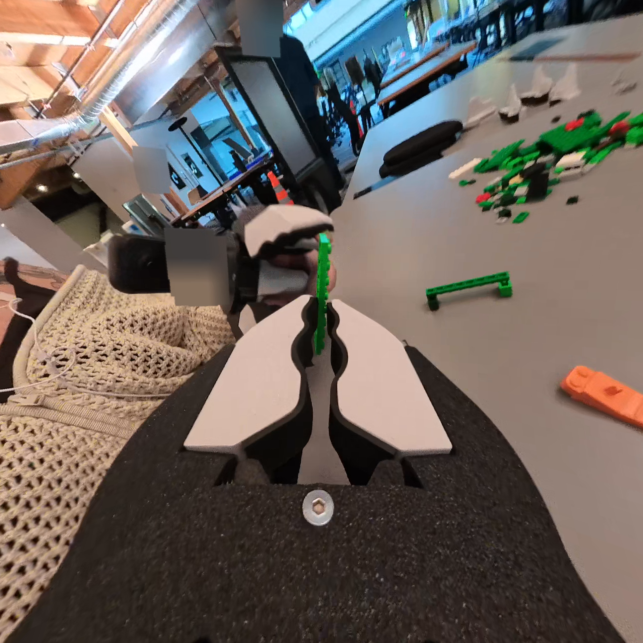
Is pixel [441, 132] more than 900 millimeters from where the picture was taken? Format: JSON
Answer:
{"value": false}
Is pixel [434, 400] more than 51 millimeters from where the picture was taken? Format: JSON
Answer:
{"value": true}
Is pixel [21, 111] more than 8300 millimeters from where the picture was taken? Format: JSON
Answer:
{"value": false}
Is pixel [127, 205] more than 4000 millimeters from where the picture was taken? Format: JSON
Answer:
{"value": false}
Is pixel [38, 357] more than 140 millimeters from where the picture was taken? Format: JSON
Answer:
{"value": true}
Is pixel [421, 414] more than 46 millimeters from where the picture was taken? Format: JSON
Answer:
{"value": true}
